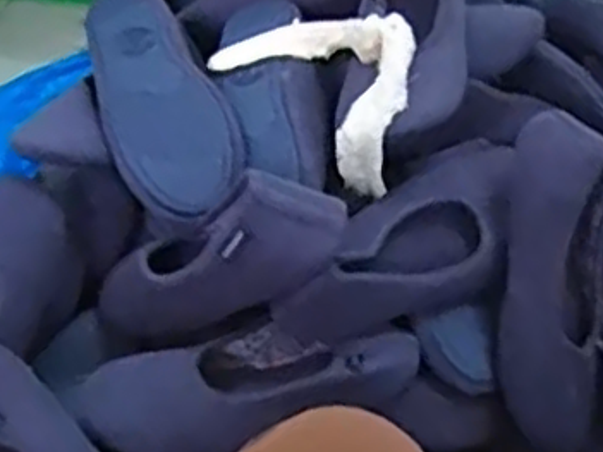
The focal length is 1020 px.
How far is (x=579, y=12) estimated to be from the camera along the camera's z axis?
1.092m

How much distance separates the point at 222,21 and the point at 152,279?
0.285m

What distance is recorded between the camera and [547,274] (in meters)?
0.786

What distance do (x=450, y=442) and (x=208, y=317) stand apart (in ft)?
0.707

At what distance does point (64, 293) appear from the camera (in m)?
0.874

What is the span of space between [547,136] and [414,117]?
0.102 metres

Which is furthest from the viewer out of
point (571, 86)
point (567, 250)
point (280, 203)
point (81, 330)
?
point (571, 86)

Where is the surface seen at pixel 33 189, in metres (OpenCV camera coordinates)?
(-0.222, -0.030, 0.846)

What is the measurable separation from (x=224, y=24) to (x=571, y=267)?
385 millimetres

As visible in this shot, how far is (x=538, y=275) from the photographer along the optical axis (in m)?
0.788

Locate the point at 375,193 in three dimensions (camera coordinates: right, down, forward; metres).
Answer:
(0.060, -0.026, 0.836)

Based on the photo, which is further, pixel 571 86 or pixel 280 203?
pixel 571 86

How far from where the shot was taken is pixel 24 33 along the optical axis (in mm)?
1402

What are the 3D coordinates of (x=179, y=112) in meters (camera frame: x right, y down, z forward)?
(-0.102, -0.094, 0.856)

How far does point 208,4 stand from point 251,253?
34.2 cm

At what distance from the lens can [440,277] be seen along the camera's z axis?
31.00 inches

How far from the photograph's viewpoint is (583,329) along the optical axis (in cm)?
80.0

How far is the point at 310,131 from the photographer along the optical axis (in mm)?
845

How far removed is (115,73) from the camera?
86.1 cm

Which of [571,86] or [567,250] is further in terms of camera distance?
[571,86]

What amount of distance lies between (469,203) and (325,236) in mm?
165

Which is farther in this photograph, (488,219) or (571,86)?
(571,86)

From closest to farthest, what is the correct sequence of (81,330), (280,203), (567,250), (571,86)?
(280,203) < (567,250) < (81,330) < (571,86)
